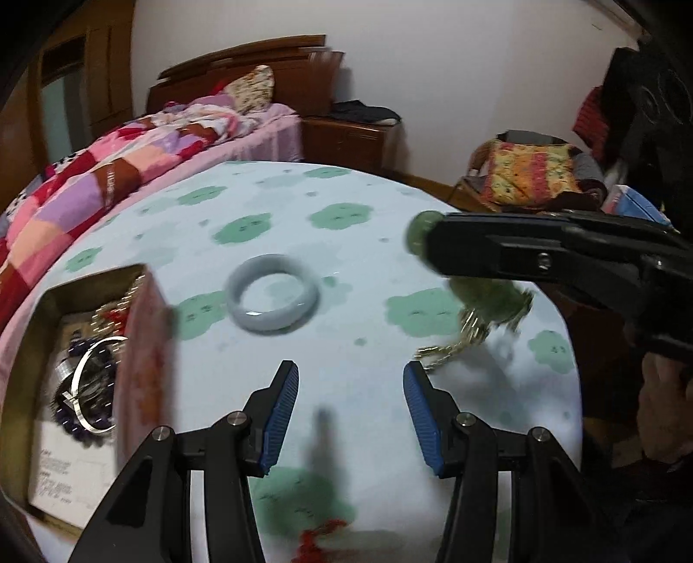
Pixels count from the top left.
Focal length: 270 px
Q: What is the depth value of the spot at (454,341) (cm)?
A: approx. 18.0 cm
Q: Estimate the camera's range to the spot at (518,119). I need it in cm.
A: approx. 114.4 cm
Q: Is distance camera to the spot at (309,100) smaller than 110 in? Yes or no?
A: yes
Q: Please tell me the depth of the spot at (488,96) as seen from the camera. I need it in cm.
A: approx. 112.6 cm
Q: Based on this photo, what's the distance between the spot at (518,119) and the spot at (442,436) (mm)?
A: approx. 1904 mm
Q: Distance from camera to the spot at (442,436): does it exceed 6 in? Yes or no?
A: no
